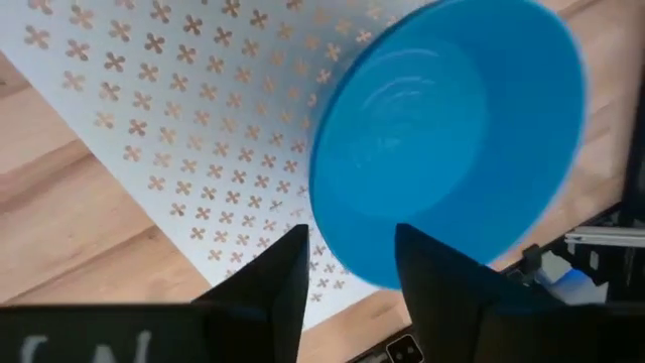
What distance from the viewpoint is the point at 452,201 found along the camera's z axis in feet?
0.590

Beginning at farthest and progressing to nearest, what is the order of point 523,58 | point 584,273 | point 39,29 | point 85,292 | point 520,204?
1. point 584,273
2. point 85,292
3. point 520,204
4. point 523,58
5. point 39,29

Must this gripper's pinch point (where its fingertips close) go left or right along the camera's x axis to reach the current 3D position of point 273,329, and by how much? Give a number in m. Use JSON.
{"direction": "left", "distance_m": 0.020}

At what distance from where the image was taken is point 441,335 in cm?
7.4

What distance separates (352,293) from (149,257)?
0.205m

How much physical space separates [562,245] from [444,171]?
1.649ft

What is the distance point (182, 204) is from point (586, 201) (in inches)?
23.10

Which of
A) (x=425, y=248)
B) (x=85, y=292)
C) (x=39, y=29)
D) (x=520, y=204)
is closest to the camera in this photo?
(x=425, y=248)

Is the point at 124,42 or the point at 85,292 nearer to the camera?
the point at 124,42

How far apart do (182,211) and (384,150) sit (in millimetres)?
104

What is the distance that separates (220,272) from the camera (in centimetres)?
17.8

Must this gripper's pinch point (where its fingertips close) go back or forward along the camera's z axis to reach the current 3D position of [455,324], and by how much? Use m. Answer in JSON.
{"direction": "back", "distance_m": 0.041}

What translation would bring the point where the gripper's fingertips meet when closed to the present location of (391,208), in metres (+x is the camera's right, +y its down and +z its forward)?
(0.026, -0.006, 0.070)

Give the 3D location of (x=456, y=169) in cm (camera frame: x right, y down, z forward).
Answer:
(7.2, -0.8, 17.9)

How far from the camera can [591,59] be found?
369mm

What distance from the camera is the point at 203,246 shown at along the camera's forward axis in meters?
0.168

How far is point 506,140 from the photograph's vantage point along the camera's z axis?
0.167 metres

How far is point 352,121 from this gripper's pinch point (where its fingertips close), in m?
0.068

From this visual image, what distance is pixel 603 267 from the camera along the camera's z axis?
632mm

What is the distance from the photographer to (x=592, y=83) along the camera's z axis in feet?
1.265

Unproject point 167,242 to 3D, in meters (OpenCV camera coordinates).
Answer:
(-0.148, 0.054, 0.306)

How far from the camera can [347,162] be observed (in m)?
0.164

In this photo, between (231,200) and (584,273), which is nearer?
(231,200)

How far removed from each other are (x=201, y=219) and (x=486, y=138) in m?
0.153

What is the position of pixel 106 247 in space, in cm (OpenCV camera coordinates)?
(-19.6, 5.6, 28.9)

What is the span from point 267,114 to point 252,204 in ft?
0.153

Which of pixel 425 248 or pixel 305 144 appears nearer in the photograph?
pixel 425 248
